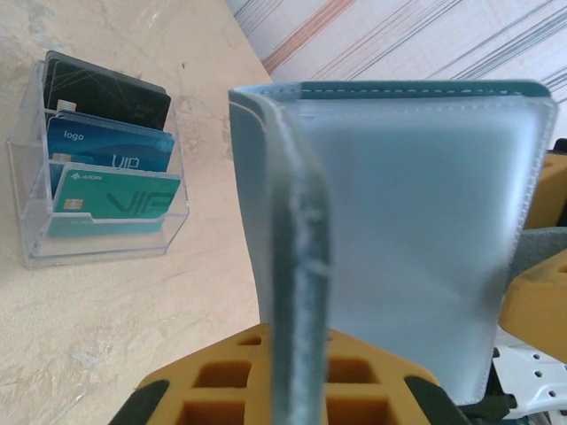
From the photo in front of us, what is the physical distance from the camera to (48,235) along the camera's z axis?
0.22 meters

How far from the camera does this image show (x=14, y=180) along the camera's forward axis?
23.4 centimetres

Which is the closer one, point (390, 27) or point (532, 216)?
point (532, 216)

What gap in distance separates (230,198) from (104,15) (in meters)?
0.24

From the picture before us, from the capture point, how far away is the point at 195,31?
0.50 meters

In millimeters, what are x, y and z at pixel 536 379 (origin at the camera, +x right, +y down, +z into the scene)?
(257, 170, 343)

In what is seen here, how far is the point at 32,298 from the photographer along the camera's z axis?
0.704 ft

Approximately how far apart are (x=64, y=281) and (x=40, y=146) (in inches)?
3.54

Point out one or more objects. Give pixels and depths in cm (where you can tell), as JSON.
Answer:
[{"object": "card holder", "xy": [415, 221]}, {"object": "credit cards", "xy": [112, 151], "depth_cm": 24.5}, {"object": "clear tiered stand", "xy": [97, 246]}]

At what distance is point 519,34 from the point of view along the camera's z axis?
0.51 metres

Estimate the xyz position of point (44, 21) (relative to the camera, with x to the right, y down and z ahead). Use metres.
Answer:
(-0.212, -0.170, 0.308)

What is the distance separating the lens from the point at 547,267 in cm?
8.5

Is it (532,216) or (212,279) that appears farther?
(212,279)

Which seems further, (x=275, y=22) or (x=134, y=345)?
(x=275, y=22)

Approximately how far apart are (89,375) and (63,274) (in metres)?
0.07

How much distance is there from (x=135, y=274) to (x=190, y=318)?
59 millimetres

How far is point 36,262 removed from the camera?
0.22 m

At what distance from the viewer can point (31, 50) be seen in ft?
0.94
